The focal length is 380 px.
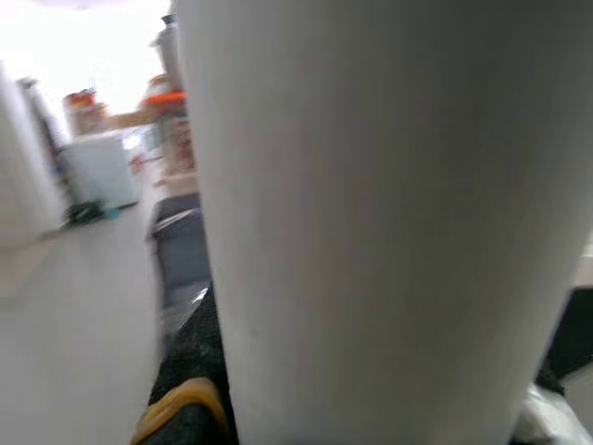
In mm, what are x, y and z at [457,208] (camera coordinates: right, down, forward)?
(20, -1, 46)

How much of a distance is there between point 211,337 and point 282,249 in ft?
0.091

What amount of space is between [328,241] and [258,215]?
11 millimetres

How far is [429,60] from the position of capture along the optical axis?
40 mm

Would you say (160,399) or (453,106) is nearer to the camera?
(453,106)

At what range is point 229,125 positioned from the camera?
0.050m

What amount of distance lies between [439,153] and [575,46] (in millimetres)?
18

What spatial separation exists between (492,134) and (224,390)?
0.058m

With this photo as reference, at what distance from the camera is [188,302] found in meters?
0.446

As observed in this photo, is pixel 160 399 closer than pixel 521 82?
No

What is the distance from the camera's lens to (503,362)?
57mm

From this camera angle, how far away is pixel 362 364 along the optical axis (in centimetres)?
5.7

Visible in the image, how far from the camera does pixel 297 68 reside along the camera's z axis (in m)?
0.043

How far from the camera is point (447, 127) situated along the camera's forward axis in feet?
0.137

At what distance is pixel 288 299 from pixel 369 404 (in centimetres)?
2.3

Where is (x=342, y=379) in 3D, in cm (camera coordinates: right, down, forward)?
(0.7, 2.5, 5.8)

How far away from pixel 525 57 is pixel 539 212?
1.9 cm

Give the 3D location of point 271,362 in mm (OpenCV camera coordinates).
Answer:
(-4, 23, 61)

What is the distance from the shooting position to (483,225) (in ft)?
0.153

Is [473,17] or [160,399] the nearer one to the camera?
[473,17]

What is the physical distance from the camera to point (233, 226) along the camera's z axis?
0.187ft
